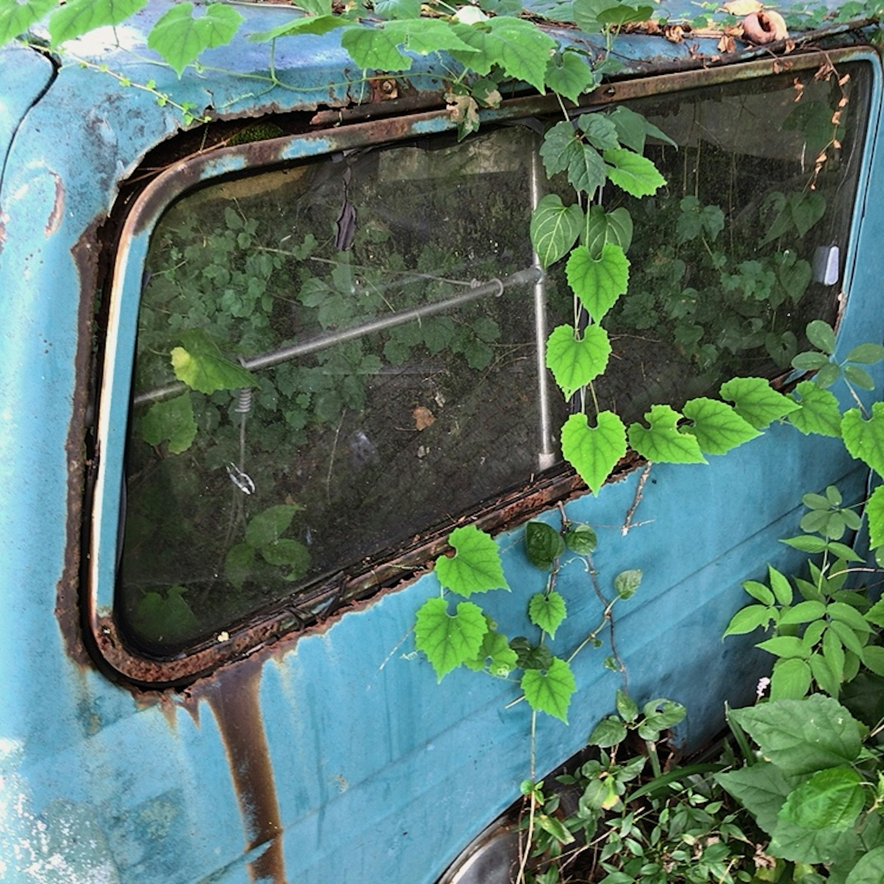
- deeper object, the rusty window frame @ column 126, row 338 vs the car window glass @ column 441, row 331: car window glass
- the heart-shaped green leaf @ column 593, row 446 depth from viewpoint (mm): 1537
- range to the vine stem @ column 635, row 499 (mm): 1660
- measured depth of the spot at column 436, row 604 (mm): 1453
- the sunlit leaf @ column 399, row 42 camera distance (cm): 131
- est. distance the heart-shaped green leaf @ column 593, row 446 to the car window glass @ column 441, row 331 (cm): 23
